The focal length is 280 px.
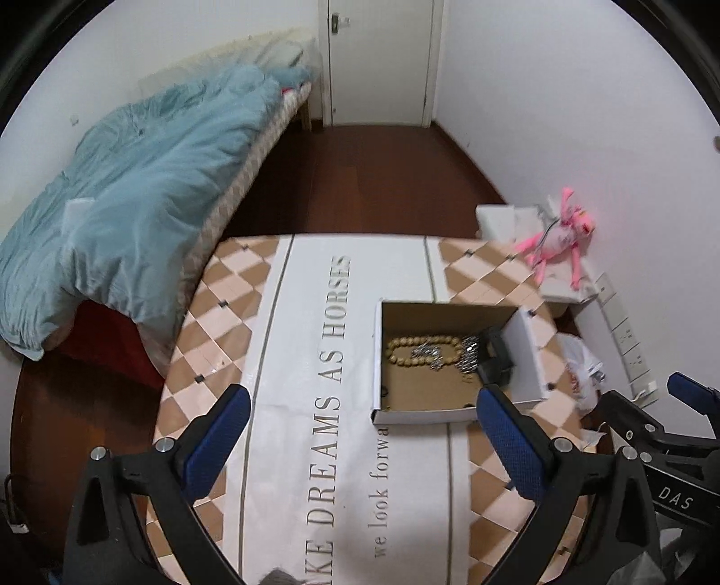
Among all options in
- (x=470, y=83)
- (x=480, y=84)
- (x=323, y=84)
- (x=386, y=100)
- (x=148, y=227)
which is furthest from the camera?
(x=386, y=100)

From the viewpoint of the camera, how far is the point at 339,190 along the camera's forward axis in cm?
135.5

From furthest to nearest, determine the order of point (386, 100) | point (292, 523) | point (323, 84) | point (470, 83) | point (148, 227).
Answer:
point (386, 100), point (323, 84), point (470, 83), point (148, 227), point (292, 523)

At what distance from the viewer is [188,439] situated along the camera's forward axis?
0.226 feet

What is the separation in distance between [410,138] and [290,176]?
3.422 ft

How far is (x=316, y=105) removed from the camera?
184.0 cm

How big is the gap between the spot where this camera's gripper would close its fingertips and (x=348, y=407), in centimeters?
18.8

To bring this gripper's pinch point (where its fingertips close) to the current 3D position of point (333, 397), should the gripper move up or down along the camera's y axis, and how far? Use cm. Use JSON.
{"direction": "down", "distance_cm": 7.1}

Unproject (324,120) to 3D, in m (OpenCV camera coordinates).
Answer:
(-0.323, -1.588, 1.971)

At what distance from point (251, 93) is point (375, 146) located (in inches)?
42.18

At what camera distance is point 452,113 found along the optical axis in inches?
63.27

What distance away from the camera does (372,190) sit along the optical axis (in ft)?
4.446

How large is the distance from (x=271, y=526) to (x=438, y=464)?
0.197 m

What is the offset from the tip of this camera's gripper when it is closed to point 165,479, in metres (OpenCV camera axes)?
(-0.053, 0.012, -0.081)

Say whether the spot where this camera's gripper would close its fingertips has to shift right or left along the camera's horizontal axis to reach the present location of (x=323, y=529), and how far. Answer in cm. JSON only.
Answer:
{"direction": "left", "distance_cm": 4.0}

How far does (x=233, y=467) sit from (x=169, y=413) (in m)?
0.117

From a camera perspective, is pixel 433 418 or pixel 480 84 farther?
pixel 480 84

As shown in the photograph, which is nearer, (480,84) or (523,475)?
(523,475)

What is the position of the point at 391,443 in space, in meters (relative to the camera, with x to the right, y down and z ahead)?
(0.032, 0.151, 0.277)

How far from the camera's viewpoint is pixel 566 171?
0.718 m

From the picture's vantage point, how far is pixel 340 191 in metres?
1.349

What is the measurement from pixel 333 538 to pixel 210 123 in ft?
3.126

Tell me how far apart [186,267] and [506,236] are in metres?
0.953

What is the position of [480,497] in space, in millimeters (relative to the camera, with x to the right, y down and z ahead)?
(132, 214, 233)

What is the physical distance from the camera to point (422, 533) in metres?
0.214

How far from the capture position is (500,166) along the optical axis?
1.183m

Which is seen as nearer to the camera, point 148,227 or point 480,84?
point 148,227
